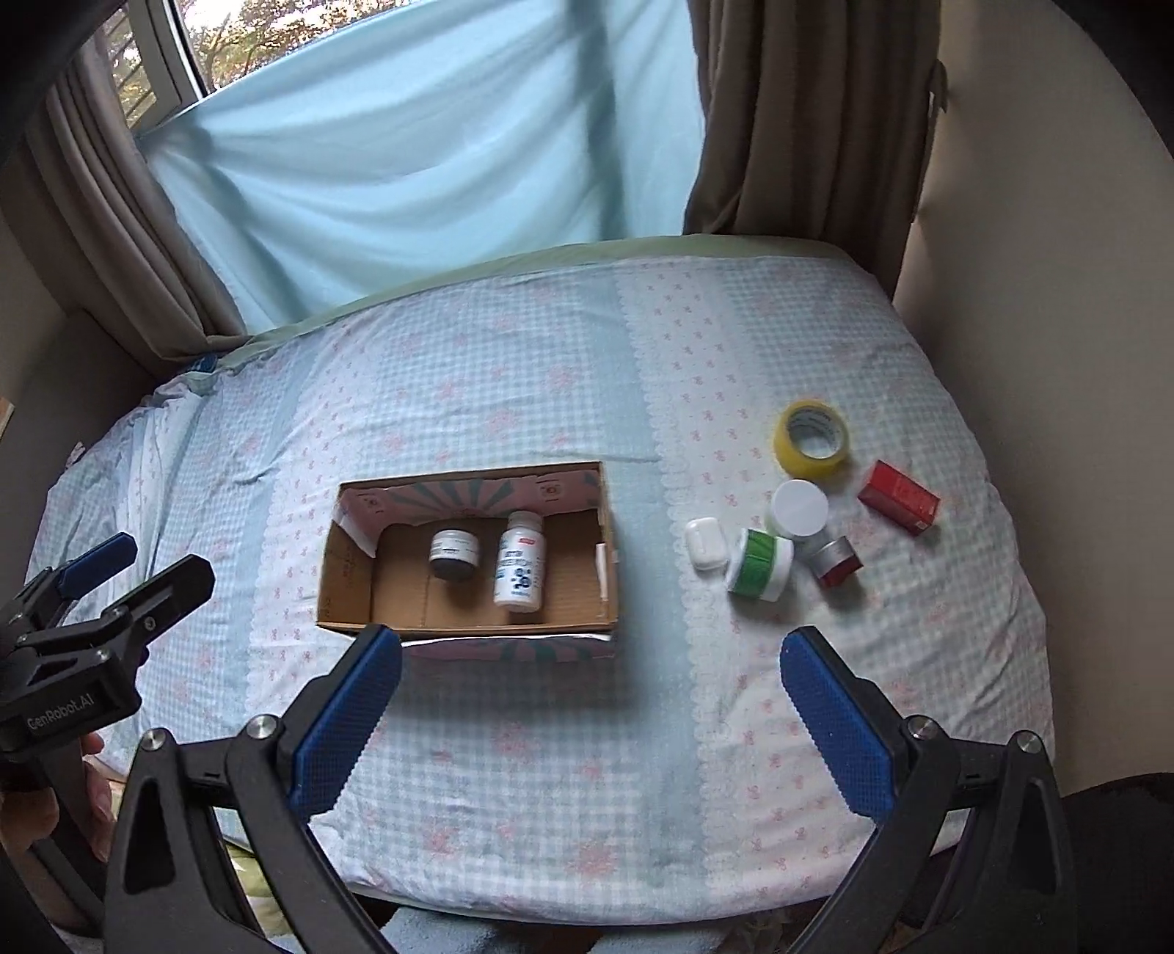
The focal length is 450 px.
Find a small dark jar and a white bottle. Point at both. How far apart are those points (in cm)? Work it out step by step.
Small dark jar: pixel (453, 553), depth ≈ 47.1 cm
White bottle: pixel (519, 561), depth ≈ 46.1 cm
Gap across the image ≈ 7.4 cm
Depth gap = 47.1 − 46.1 = 1.0 cm
Straight-line distance = √(gap across the image² + depth gap²) = √(7.4² + 1.0²) = 7.5 cm
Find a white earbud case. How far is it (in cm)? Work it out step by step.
Pixel: (706, 543)
Opposite edges: (700, 518), (712, 570)
Apparent size = √((712 − 700)² + (570 − 518)²) = 53 px
Actual size ≈ 6.0 cm
Distance = focal length × actual size / apparent size = 450 × 6.0 / 53 = 50.9 cm
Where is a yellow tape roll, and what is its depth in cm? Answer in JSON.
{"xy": [811, 438], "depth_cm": 52.8}
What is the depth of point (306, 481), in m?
0.60
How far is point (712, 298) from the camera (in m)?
0.66
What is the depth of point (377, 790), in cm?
39.2
